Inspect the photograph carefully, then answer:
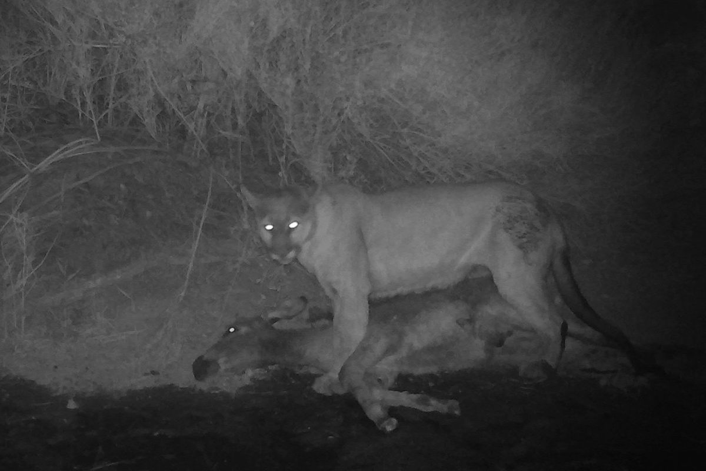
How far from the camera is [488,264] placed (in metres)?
4.21

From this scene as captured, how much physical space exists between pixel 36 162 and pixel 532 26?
159 inches

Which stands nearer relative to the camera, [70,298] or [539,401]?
[539,401]

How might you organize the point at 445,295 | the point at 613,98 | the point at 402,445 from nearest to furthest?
the point at 402,445, the point at 445,295, the point at 613,98

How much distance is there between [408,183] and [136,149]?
2.20 m

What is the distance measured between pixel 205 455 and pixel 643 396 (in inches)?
95.3

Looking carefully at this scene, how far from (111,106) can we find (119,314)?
169 centimetres

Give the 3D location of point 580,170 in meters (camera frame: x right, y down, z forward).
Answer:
(1.84, -0.52, 5.23)

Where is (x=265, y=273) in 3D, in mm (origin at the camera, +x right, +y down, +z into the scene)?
(-667, 290, 4949)

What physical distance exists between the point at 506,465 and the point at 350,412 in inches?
35.9

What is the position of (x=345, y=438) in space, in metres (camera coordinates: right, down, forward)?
(-0.04, 1.08, 3.45)

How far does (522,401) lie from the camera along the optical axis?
3678 millimetres

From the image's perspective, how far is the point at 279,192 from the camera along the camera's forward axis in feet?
13.6

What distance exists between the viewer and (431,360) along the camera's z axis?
405 cm

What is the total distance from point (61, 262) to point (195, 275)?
98 centimetres

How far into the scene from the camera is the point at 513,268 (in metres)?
4.07

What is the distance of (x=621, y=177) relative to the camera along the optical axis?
5.20 metres

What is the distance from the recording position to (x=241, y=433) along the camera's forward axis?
3.51 meters

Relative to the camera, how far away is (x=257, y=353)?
13.2ft

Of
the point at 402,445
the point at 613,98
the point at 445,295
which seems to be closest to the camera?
the point at 402,445

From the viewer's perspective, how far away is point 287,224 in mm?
4027

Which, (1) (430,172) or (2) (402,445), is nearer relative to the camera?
(2) (402,445)

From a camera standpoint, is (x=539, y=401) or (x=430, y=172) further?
(x=430, y=172)
